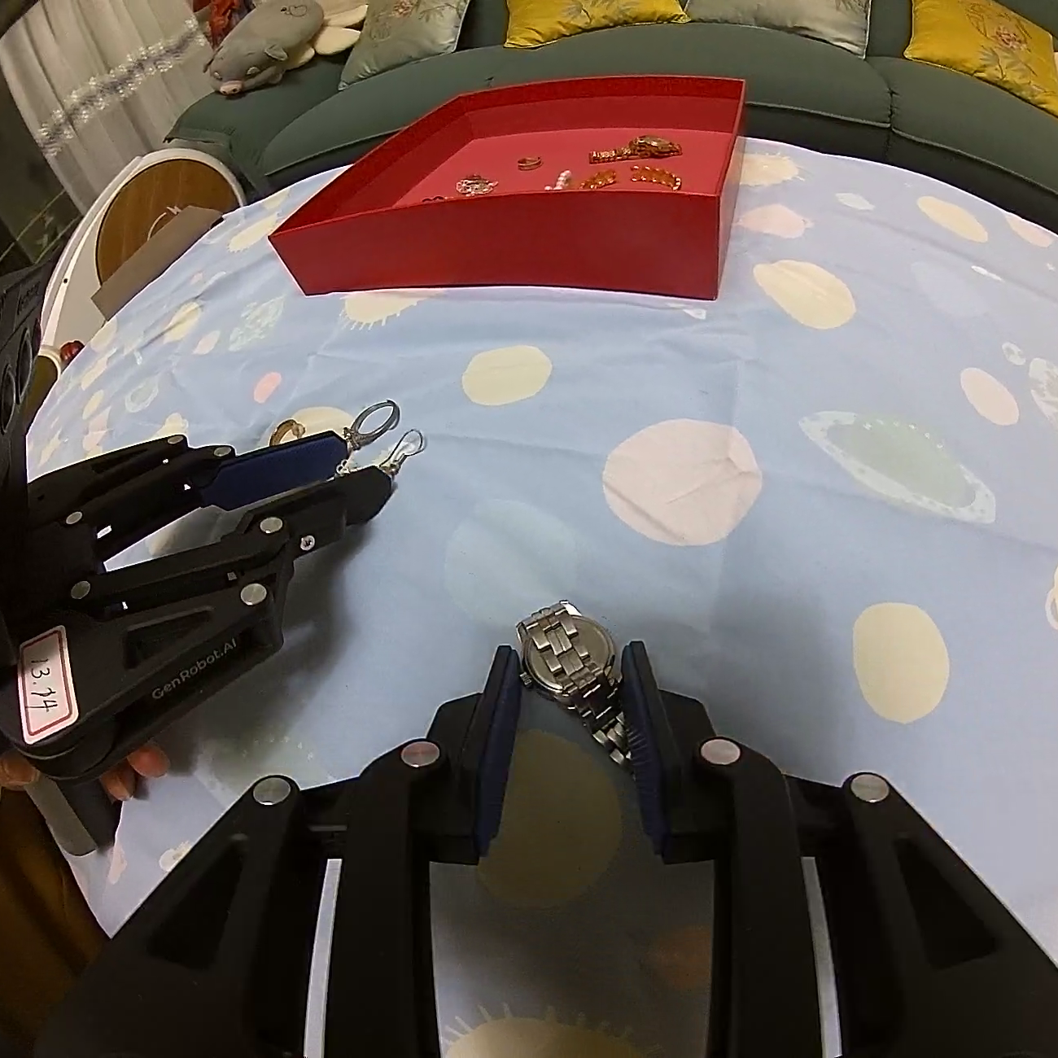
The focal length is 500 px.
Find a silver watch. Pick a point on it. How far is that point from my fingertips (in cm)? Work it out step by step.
Where the fingertips would meet: pixel (571, 666), depth: about 12.9 cm
Silver watch: pixel (569, 652), depth: about 12.3 cm
Forward = object depth - fingertip depth = 12.3 - 12.9 = -0.6 cm
Right of the fingertips: about -0.1 cm
Down from the fingertips: about -0.6 cm
Distance = sqrt(forward^2 + right^2 + down^2) = sqrt((-0.6)^2 + (-0.1)^2 + (-0.6)^2) = 0.9 cm
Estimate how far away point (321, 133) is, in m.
0.784
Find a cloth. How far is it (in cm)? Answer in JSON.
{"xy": [890, 501], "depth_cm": 13.1}
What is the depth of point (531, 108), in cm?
30.3
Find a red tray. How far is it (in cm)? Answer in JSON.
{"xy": [370, 233], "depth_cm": 19.8}
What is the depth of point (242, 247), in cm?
35.0
